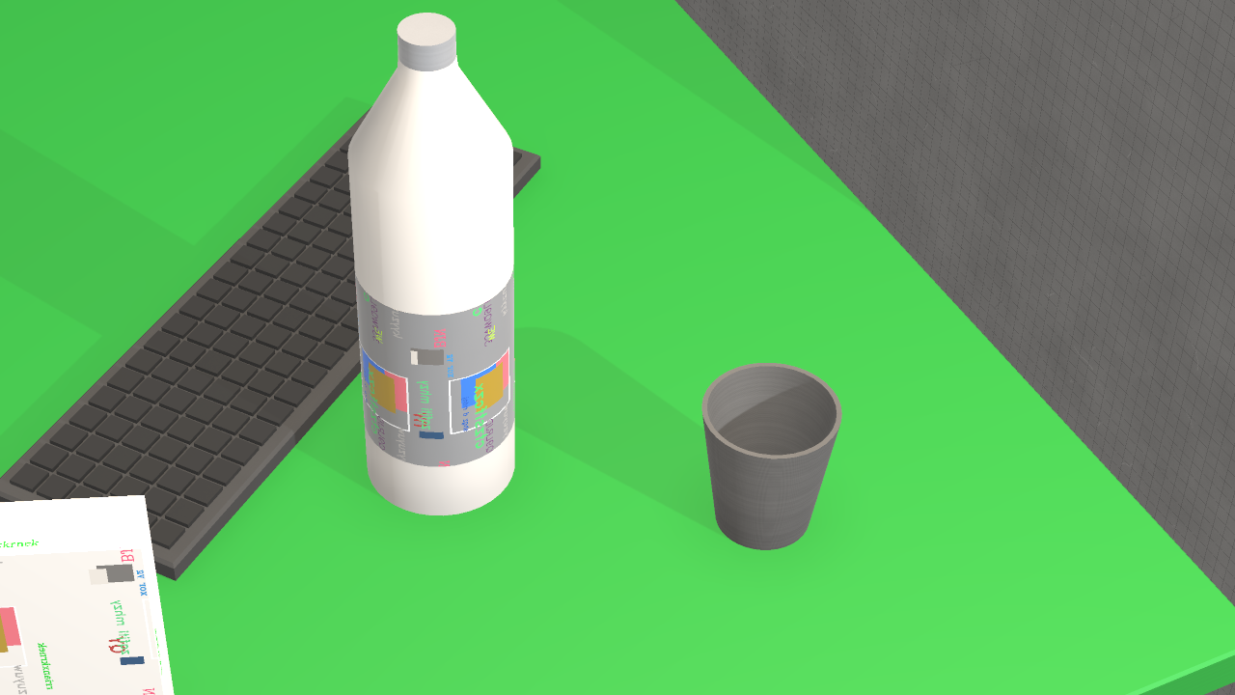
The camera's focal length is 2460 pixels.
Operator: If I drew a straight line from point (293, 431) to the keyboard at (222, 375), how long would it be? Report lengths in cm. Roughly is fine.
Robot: 6 centimetres
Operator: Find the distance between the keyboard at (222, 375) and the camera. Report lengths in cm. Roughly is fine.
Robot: 150 centimetres
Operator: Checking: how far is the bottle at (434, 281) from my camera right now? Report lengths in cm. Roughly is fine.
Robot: 132 centimetres
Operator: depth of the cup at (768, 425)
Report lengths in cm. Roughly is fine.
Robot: 144 centimetres
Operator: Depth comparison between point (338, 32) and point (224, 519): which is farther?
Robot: Point (338, 32)
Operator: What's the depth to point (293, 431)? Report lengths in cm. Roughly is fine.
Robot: 147 centimetres
